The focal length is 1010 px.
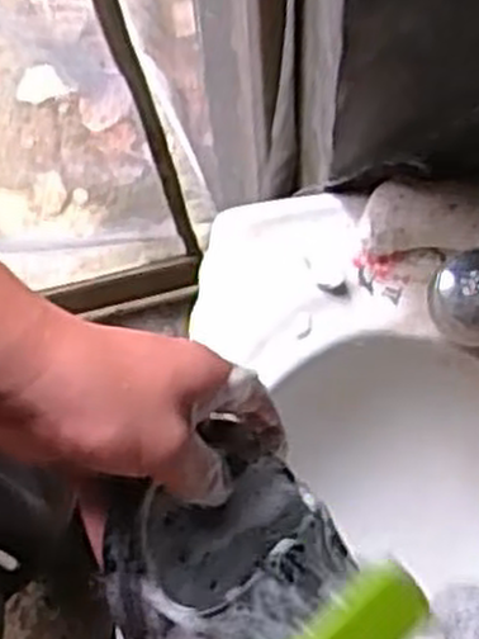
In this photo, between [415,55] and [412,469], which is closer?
[415,55]

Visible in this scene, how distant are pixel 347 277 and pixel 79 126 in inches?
37.69

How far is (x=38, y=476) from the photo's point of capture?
0.625 meters

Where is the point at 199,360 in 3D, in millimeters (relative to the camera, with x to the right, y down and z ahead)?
(-18, 19, 448)

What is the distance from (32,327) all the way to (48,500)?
0.845ft

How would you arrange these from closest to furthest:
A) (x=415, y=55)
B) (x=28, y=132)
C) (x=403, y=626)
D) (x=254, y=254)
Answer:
(x=403, y=626), (x=415, y=55), (x=254, y=254), (x=28, y=132)

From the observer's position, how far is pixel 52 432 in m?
0.408

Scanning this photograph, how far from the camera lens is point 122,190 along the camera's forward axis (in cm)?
149.2

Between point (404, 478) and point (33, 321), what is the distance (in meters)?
0.390

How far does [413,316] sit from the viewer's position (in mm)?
661

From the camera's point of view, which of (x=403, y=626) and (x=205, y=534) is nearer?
(x=403, y=626)

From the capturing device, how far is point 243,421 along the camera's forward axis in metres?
0.496

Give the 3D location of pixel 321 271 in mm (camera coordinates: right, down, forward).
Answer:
(54, -31, 665)

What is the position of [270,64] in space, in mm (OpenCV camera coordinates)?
(24, -197, 795)

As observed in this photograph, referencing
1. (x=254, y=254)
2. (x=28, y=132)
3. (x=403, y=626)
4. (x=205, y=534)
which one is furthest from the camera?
(x=28, y=132)

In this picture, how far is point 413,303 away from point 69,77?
1.004m

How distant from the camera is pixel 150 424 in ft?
1.356

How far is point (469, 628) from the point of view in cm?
70.4

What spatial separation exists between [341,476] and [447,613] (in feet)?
0.406

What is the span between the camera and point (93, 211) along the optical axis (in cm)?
146.4

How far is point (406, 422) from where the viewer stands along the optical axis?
0.699 m

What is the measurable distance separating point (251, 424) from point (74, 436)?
0.385 ft
